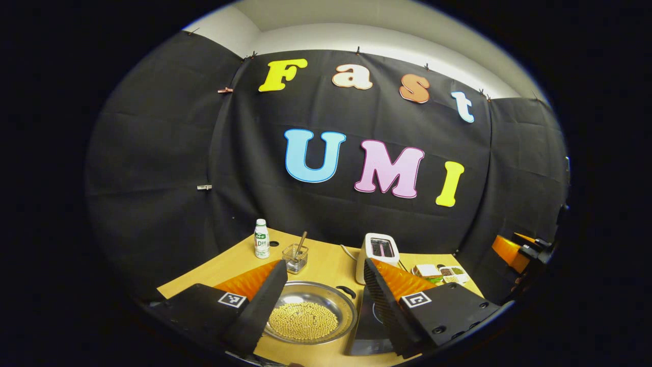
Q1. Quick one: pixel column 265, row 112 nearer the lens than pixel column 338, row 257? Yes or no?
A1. No.

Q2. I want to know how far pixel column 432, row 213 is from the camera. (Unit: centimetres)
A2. About 81.0cm.

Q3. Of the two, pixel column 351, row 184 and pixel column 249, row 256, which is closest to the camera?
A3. Looks like pixel column 249, row 256.

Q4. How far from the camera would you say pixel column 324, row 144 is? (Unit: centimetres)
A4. 86.0cm.

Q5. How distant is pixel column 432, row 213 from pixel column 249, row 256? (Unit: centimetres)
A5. 99.7cm

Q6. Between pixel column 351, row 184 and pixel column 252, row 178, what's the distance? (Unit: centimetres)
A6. 58.1cm

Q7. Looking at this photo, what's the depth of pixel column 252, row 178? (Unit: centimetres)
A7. Its depth is about 90.6cm.

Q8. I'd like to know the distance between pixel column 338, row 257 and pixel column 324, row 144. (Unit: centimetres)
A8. Around 65.9cm.

